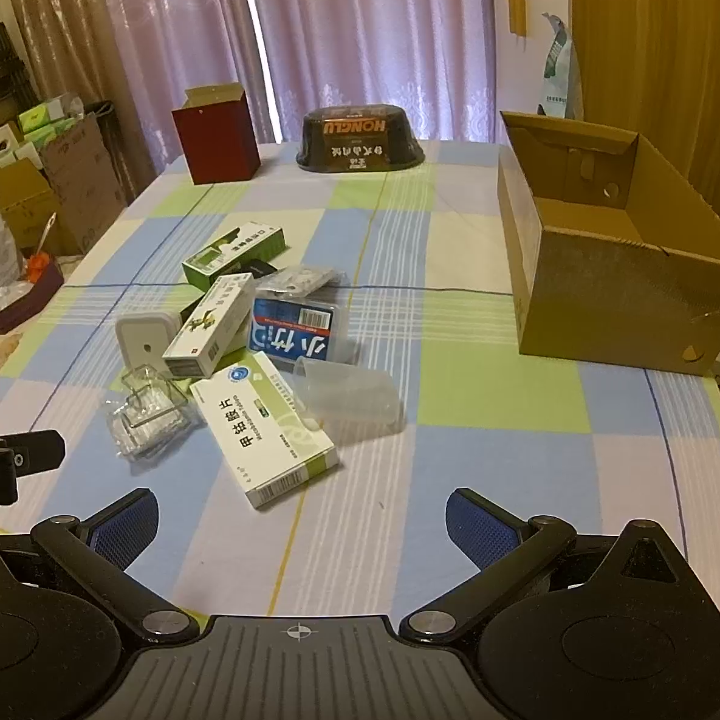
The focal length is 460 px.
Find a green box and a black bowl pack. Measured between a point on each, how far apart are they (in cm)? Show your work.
Green box: pixel (233, 254), depth ≈ 49.0 cm
Black bowl pack: pixel (359, 139), depth ≈ 62.1 cm
Gap across the image ≈ 28.3 cm
Depth gap = 62.1 - 49.0 = 13.1 cm
Straight-line distance = √(gap across the image² + depth gap²) = √(28.3² + 13.1²) = 31.2 cm
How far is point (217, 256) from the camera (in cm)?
49.2
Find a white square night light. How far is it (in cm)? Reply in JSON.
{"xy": [142, 339], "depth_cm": 39.5}
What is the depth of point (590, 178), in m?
0.485
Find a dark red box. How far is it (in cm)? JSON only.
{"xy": [216, 139], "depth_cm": 63.8}
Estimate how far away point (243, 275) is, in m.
0.432
